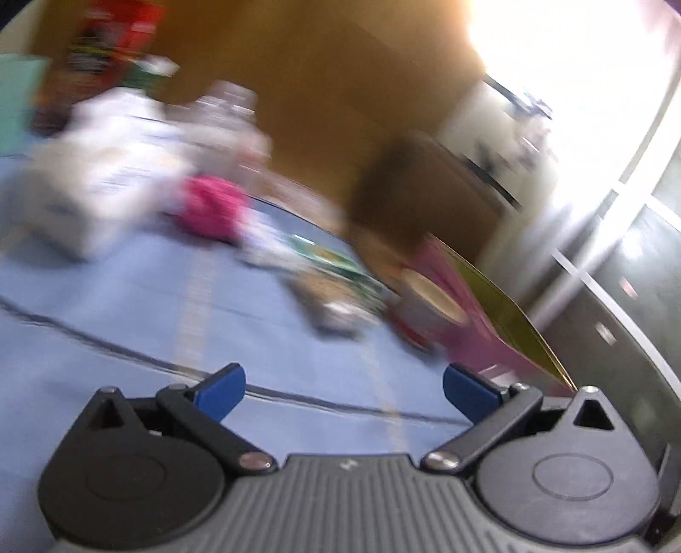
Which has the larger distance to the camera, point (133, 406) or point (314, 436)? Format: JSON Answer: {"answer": "point (314, 436)"}
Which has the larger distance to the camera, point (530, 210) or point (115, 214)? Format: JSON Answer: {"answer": "point (530, 210)"}
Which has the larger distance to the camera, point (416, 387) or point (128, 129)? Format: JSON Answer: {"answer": "point (416, 387)"}
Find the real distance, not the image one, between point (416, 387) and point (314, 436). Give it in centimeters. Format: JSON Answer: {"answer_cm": 13.5}
